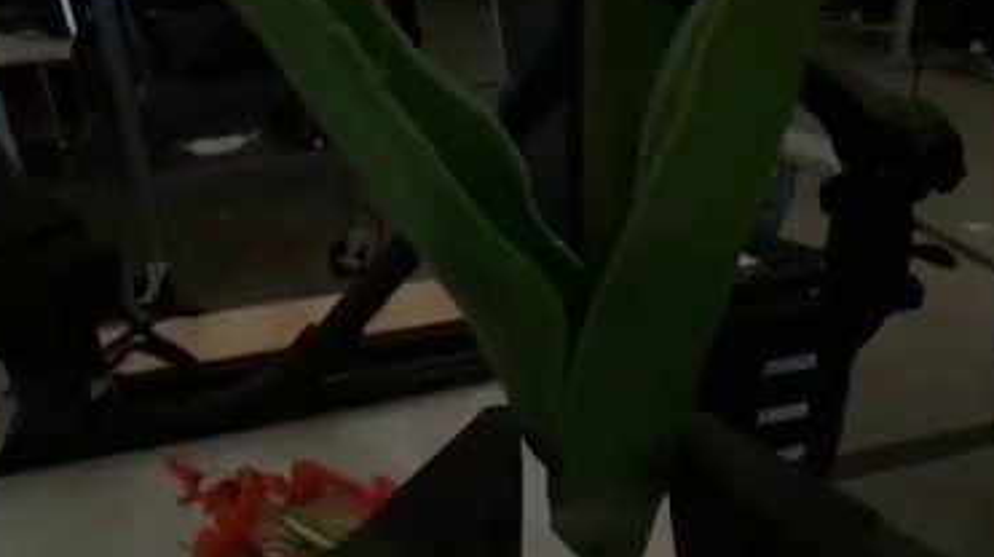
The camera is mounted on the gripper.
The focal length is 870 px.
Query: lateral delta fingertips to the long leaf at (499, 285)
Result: 1.3 centimetres left
